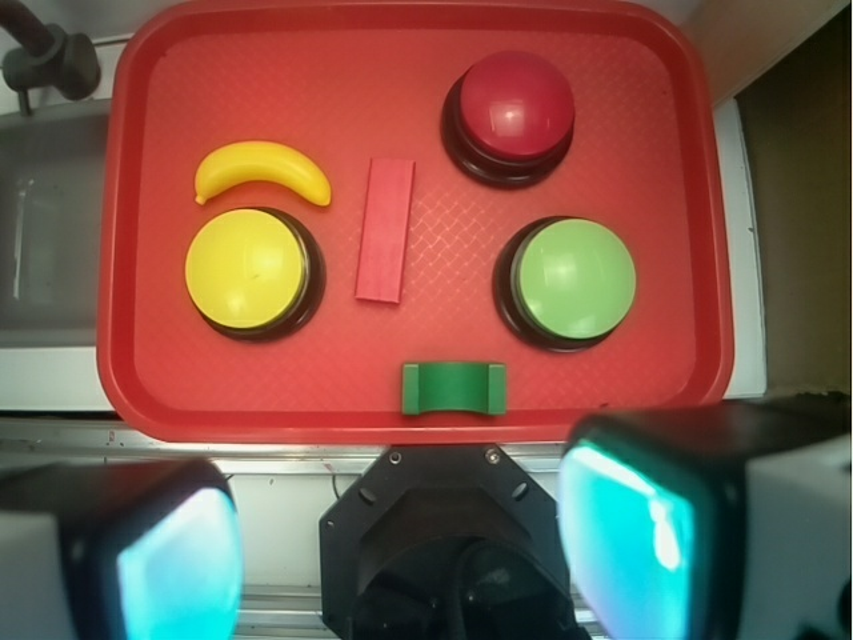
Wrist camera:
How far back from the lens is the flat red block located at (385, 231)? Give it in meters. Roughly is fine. 0.28 m
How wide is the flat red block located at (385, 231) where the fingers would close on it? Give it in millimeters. 28 mm
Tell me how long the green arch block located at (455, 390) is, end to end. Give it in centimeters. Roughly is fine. 6 cm
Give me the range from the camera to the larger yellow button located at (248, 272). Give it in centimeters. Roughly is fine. 25 cm
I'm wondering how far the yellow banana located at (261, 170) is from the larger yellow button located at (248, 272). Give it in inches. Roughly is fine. 3 in
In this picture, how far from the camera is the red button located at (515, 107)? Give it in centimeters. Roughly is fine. 26 cm
